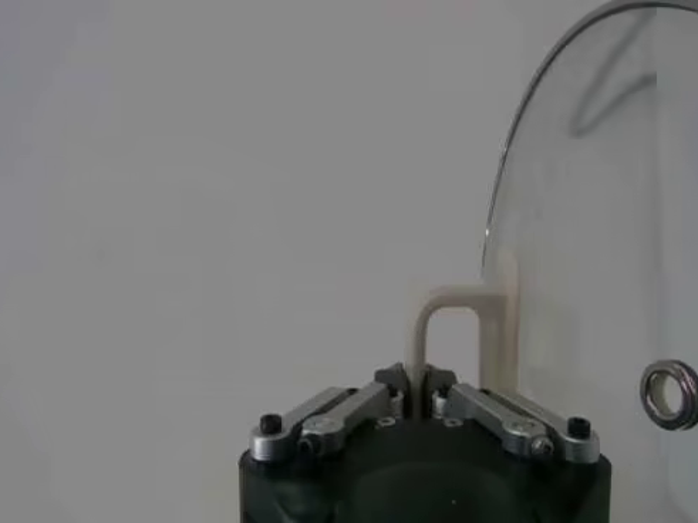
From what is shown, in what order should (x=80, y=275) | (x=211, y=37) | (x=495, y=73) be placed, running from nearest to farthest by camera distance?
(x=495, y=73)
(x=211, y=37)
(x=80, y=275)

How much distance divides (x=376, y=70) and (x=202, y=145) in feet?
0.700

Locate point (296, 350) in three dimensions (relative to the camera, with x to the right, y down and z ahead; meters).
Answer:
(-0.058, 0.100, 0.533)

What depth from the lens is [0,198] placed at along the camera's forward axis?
61.9cm

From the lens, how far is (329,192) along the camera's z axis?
0.521 m

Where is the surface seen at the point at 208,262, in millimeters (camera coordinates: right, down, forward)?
(-159, 1, 548)

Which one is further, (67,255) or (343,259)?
(67,255)

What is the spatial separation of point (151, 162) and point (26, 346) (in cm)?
28.0

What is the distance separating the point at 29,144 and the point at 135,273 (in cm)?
21.7

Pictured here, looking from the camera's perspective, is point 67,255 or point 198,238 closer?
point 198,238

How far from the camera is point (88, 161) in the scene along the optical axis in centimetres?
59.5

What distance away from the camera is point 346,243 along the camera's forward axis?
51.9cm

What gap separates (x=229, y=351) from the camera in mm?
549

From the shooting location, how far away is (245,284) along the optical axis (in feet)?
1.775

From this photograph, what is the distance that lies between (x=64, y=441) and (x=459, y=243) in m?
0.538

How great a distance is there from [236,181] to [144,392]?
0.912ft

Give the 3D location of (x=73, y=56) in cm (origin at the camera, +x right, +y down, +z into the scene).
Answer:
(-32.8, -24.5, 58.3)

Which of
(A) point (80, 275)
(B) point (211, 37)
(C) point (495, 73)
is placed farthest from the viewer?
(A) point (80, 275)

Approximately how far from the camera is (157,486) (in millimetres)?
578

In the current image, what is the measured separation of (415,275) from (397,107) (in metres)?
0.185

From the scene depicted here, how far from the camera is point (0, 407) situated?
61.4cm

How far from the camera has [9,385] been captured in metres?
0.612

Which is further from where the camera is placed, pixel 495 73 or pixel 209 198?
pixel 209 198
